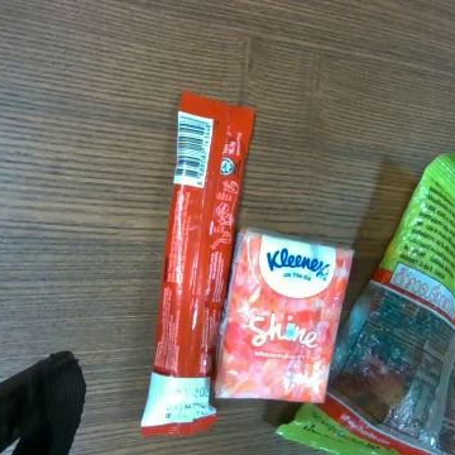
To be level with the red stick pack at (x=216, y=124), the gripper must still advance 119mm.
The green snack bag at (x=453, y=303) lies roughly 156mm from the fingertips.
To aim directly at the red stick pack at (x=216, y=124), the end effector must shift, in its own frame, up.
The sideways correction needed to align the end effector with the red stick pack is 33mm to the left.
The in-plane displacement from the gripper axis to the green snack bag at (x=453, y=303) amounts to 89mm to the right and 63mm down.
